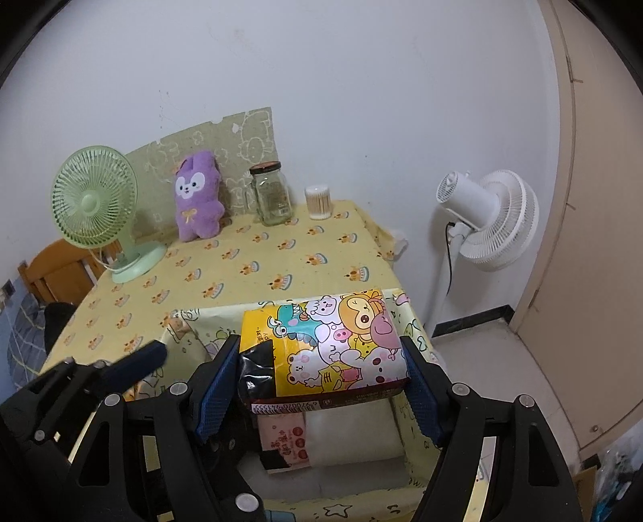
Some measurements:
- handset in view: no
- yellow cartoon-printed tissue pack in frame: yes
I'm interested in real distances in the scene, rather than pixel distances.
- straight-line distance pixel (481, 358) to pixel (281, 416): 113.3 cm
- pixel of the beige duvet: beige duvet not visible
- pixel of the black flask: not found
